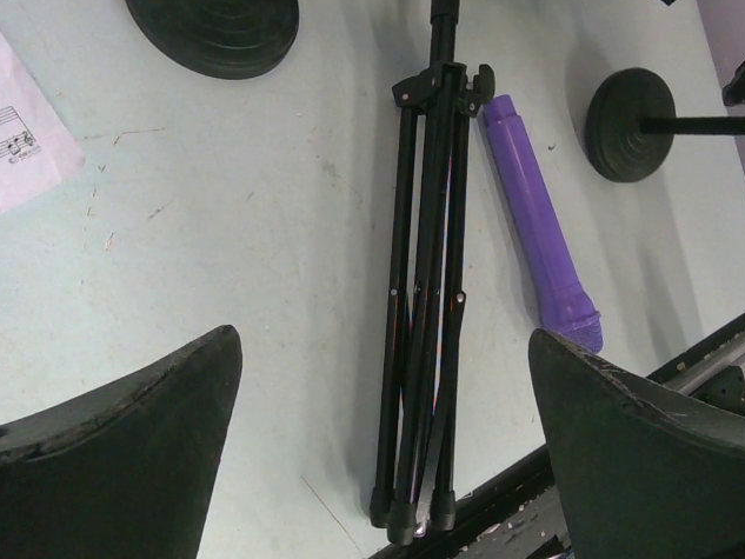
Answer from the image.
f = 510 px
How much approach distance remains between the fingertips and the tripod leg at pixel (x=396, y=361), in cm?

9.5 cm from the fingertips.

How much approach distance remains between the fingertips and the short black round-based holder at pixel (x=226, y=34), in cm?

24.4 cm from the fingertips.

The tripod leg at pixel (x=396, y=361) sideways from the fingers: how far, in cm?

For the tripod leg at pixel (x=396, y=361): 0.8 cm to the right.

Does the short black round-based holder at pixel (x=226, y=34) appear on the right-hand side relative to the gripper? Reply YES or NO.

NO

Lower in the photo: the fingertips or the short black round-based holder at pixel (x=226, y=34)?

The fingertips are lower in the photo.

